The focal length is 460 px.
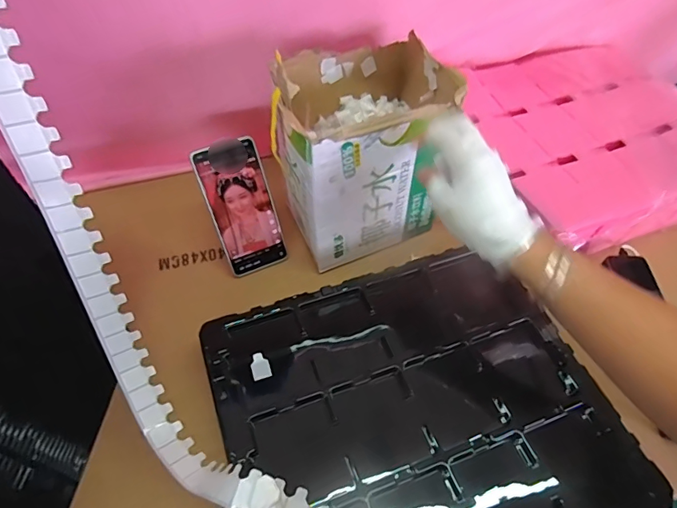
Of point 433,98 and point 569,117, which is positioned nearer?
point 433,98

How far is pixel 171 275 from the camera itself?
0.60 meters

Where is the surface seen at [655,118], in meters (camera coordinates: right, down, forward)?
(0.431, -0.183, 0.612)

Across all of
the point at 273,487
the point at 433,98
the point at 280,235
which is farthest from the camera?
the point at 280,235

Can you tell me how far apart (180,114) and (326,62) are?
24.2 centimetres

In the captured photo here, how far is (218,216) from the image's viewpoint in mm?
567

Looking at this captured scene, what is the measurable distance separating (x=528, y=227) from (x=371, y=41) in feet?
1.13

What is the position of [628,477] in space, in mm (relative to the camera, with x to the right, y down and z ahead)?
(273, 211, 406)

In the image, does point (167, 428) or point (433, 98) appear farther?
point (433, 98)

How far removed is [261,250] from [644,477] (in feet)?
1.59

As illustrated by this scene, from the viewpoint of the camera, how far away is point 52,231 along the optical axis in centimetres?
35.6

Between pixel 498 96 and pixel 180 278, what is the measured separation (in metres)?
0.49

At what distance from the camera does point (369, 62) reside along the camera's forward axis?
0.57 m

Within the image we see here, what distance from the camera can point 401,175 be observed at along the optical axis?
539 millimetres

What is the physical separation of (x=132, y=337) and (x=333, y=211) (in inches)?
9.80

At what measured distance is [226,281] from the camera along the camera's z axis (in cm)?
59.9

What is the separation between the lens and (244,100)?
683 millimetres

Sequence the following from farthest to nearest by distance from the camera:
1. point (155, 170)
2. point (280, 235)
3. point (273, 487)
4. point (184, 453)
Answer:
point (155, 170)
point (280, 235)
point (184, 453)
point (273, 487)

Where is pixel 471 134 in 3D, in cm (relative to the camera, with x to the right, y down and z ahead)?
(11.9, -10.6, 41.0)

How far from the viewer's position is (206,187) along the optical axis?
554mm

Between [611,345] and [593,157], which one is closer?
[611,345]

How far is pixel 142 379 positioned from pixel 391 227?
0.35 metres

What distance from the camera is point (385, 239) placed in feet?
2.04
